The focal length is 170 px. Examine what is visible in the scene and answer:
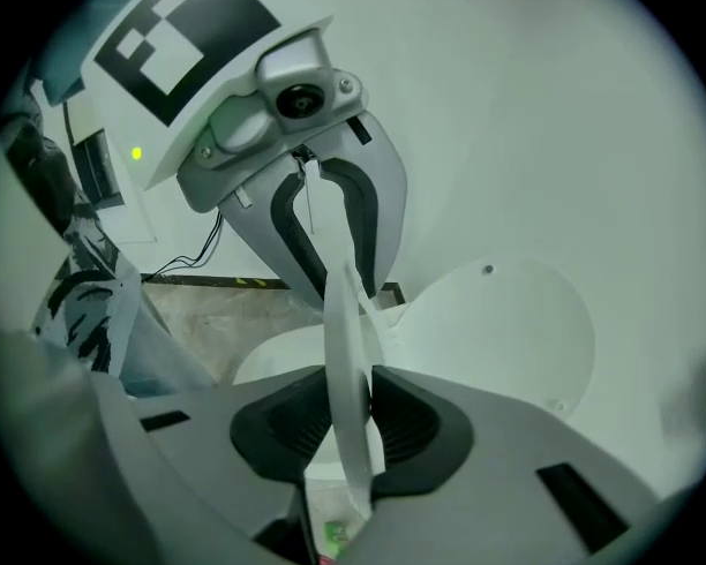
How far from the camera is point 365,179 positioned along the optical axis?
0.09 meters

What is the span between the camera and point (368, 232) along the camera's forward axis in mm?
108

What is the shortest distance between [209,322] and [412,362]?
1.04 meters

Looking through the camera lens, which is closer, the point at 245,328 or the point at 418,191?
the point at 418,191

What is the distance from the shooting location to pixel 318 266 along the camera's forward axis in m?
0.12

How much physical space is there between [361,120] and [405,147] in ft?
2.18

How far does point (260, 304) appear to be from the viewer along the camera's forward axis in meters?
0.94

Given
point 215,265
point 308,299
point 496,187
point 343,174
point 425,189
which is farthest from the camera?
point 215,265

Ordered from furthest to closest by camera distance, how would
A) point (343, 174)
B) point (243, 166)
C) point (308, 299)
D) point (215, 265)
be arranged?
point (215, 265)
point (308, 299)
point (343, 174)
point (243, 166)

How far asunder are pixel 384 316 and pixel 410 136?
653 mm

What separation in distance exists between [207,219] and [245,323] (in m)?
0.56

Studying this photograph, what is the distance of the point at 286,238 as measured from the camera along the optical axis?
3.80 inches

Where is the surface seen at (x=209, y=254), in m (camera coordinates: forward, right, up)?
(0.786, -0.774, 0.150)

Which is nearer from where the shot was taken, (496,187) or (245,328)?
(496,187)

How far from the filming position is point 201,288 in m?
0.91

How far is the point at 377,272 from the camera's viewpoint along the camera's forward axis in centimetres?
12.0

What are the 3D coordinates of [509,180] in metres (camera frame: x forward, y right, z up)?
(0.435, 0.554, 0.364)

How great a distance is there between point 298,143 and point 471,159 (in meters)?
0.87

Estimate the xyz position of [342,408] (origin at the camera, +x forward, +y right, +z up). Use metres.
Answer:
(0.081, -0.006, -0.067)

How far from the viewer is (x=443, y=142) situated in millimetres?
528

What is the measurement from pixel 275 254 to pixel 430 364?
416mm

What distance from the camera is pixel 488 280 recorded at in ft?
0.94

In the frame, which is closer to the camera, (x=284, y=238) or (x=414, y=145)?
(x=284, y=238)
